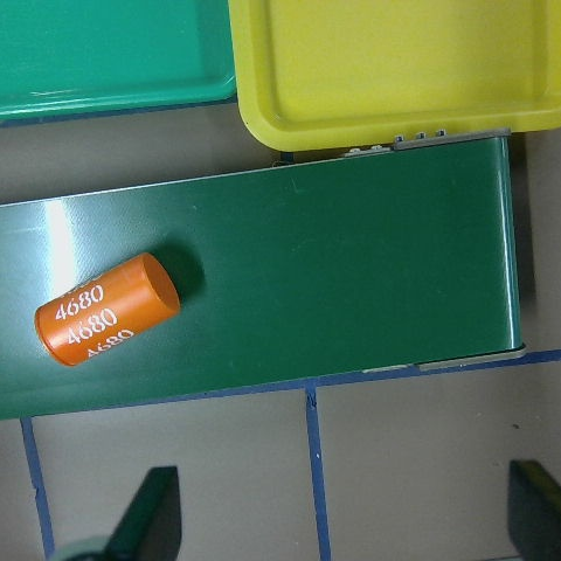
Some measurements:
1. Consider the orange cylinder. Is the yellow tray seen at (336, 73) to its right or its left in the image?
Right.
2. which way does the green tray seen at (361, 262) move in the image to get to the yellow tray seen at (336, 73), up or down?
Up.
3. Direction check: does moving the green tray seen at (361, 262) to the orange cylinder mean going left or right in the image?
Left.
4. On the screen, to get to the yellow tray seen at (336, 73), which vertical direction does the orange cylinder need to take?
Up.
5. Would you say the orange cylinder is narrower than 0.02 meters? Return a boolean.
False
